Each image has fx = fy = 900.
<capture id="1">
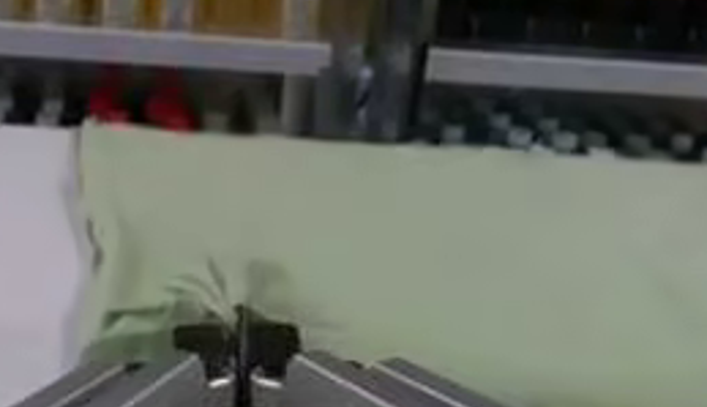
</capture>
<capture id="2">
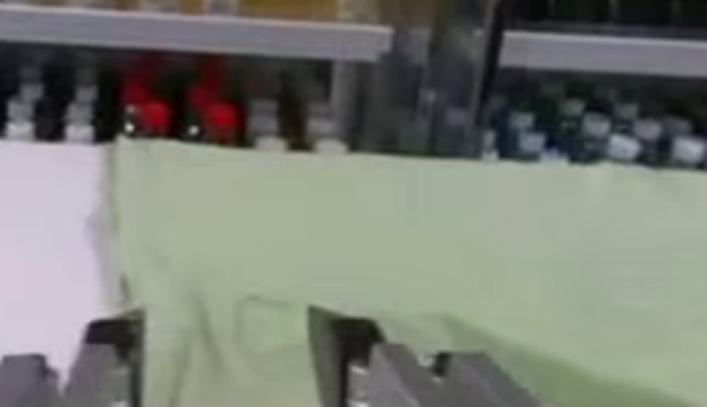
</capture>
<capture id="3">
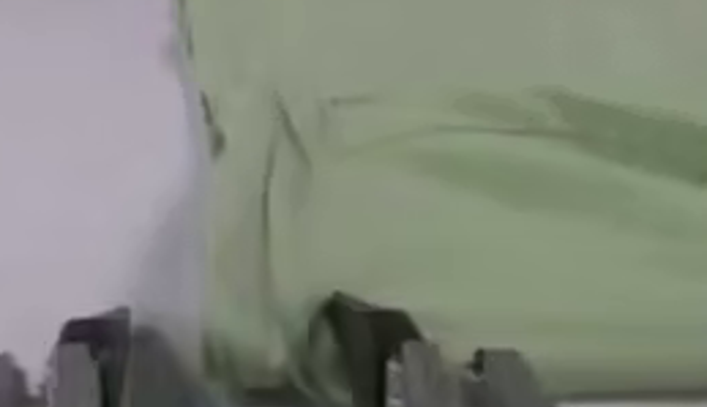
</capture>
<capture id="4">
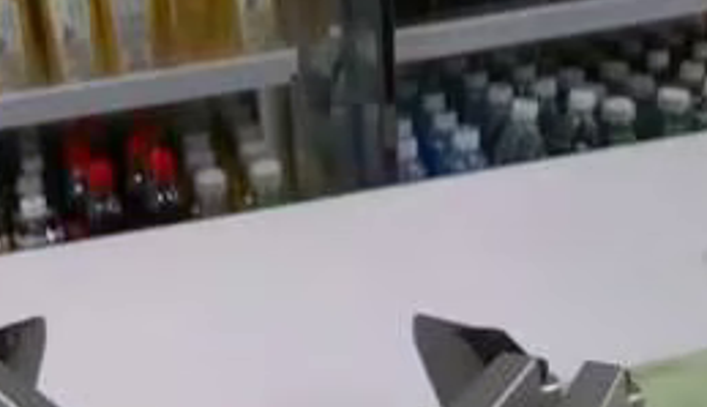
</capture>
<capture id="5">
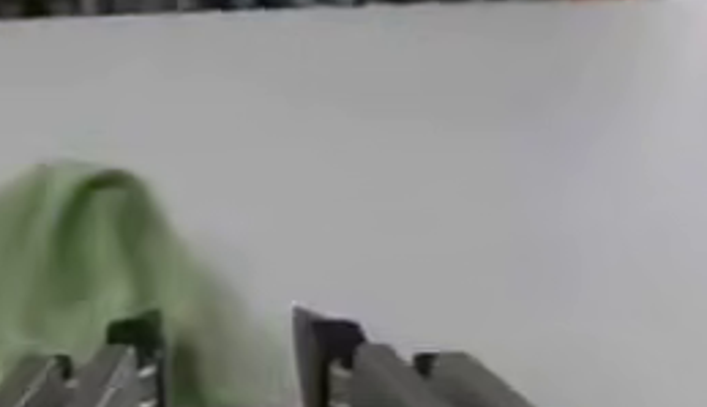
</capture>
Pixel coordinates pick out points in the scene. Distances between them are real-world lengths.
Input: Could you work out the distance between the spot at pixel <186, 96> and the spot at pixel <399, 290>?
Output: Approximately 18.4 cm
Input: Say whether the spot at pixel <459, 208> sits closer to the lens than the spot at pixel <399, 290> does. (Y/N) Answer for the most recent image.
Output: N
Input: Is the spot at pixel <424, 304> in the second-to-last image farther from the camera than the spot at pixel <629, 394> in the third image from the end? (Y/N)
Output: Y
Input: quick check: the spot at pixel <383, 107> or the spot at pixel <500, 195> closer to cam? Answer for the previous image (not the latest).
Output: The spot at pixel <500, 195>
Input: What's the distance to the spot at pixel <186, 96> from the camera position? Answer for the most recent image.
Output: Approximately 48.1 cm
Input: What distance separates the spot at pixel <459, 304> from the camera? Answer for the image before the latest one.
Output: Approximately 46.9 cm
